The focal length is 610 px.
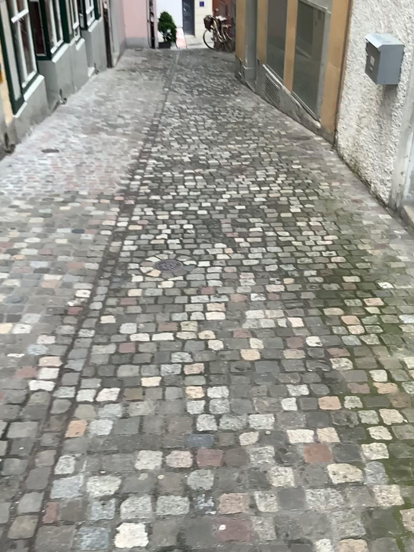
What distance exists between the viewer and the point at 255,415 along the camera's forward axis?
96.4 inches

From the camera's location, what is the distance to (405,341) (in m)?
2.95

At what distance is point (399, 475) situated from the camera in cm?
213

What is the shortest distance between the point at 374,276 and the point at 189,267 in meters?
1.11

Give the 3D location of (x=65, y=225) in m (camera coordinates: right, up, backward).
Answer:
(-1.02, 0.36, -4.34)

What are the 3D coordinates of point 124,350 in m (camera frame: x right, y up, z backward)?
(-0.39, -0.35, -2.91)

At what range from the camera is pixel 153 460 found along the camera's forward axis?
221cm

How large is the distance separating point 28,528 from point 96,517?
22 centimetres

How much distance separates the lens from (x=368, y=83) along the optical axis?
4.67 meters

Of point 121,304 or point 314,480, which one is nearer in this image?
point 314,480

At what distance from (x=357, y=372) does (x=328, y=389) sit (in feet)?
0.63

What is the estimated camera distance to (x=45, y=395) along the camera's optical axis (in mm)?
2564

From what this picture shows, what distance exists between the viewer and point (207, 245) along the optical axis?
13.4 ft

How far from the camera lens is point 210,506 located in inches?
79.8

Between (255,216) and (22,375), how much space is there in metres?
2.37

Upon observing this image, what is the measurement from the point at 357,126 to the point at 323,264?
5.66ft

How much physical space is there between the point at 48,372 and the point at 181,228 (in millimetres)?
1888

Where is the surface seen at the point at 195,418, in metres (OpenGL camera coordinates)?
(-0.05, -0.57, -2.44)

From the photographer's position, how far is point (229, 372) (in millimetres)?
2727
